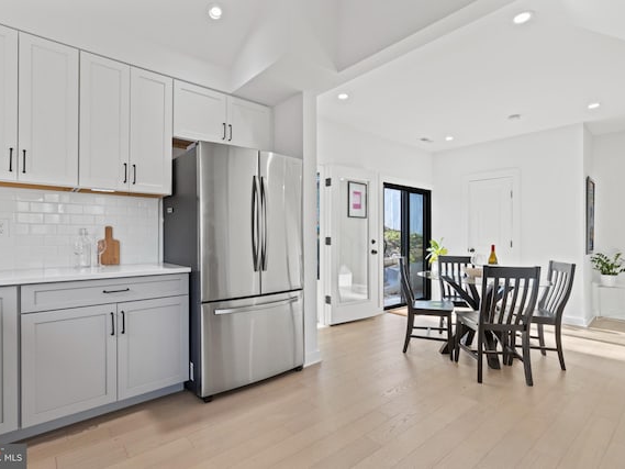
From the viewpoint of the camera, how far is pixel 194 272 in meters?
2.49

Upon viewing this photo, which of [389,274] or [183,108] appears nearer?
[183,108]

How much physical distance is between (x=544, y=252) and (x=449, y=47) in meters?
3.55

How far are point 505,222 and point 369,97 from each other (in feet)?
10.3

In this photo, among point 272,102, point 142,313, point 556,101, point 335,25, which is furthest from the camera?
point 556,101

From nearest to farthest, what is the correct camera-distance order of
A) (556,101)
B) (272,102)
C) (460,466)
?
(460,466)
(272,102)
(556,101)

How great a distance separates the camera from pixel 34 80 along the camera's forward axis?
2165 mm

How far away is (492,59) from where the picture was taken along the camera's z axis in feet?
10.1

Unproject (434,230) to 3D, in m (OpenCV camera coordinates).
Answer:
(2.21, -0.08, 6.25)

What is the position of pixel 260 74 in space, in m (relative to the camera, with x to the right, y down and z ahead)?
(-0.43, -1.32, 2.77)

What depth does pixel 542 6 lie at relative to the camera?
7.75 feet

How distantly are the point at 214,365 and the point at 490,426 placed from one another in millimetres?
1872

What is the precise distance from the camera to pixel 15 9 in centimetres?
208

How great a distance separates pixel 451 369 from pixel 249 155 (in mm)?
2557

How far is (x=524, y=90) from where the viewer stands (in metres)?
3.71

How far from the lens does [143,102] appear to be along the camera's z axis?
8.58 ft

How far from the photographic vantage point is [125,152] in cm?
255

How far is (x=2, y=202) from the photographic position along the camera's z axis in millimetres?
2294

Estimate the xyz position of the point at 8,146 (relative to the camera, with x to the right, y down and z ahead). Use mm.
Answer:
(-1920, -554, 2080)

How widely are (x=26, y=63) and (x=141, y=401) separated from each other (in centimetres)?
239

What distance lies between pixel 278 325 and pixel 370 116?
9.94 ft

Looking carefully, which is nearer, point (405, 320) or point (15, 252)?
point (15, 252)

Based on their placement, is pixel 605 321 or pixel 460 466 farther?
pixel 605 321
